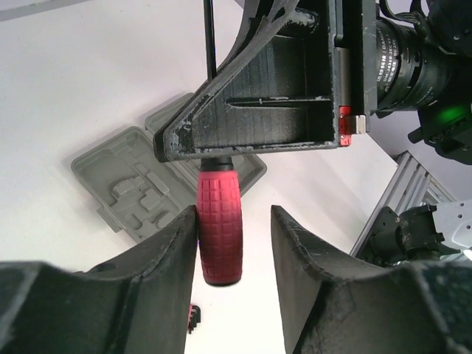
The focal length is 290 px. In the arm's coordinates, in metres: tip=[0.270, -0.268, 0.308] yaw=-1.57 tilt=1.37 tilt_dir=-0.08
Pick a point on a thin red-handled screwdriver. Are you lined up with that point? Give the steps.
Thin red-handled screwdriver: at (218, 195)
Going straight down, the gripper lands at: (233, 213)
Error right in the picture ≈ -0.015 m
Error up in the picture ≈ 0.000 m
Picture right, in the arm's axes = (cos(yaw), sin(yaw)) = (cos(-1.57), sin(-1.57)) = (0.001, -1.000)
Picture up, in the arm's axes = (-sin(yaw), cos(yaw)) = (1.000, 0.001)
Move = error right × picture right + error up × picture up = -0.015 × (0.001, -1.000) + 0.000 × (1.000, 0.001) = (0.000, 0.015) m
New position = tip + move = (0.270, -0.268) + (0.000, 0.015) = (0.270, -0.253) m
Distance to move = √(0.000² + 0.015²) = 0.015 m
Lined up (within 0.02 m)? 0.015 < 0.02, so yes
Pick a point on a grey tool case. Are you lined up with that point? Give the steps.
Grey tool case: at (141, 192)
Going straight down, the gripper lands at: (233, 213)
Error right in the picture ≈ -0.040 m
Error up in the picture ≈ 0.126 m
Picture right, in the arm's axes = (cos(yaw), sin(yaw)) = (cos(-1.57), sin(-1.57)) = (0.001, -1.000)
Picture up, in the arm's axes = (-sin(yaw), cos(yaw)) = (1.000, 0.001)
Move = error right × picture right + error up × picture up = -0.040 × (0.001, -1.000) + 0.126 × (1.000, 0.001) = (0.126, 0.040) m
New position = tip + move = (0.270, -0.268) + (0.126, 0.040) = (0.396, -0.228) m
Distance to move = √(0.126² + 0.040²) = 0.132 m
Lined up (within 0.02 m)? 0.132 ≥ 0.02, so no
